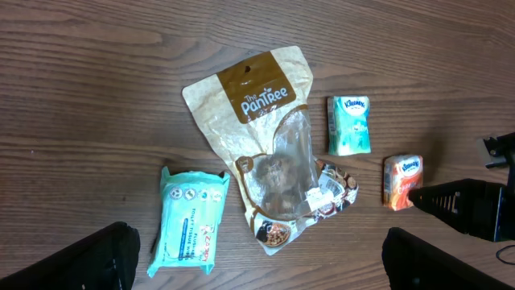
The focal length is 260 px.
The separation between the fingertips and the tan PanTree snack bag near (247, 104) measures 0.206 meters.
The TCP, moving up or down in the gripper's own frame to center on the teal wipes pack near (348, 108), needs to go 0.029 meters down.
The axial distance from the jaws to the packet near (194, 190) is 0.171 meters.
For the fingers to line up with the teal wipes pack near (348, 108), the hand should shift 0.111 meters right.
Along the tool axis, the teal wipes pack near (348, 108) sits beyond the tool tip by 0.240 meters.
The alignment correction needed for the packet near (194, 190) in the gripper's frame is 0.072 meters left and 0.102 meters down.
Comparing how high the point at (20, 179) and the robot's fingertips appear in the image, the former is higher.
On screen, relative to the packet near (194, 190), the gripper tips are lower.
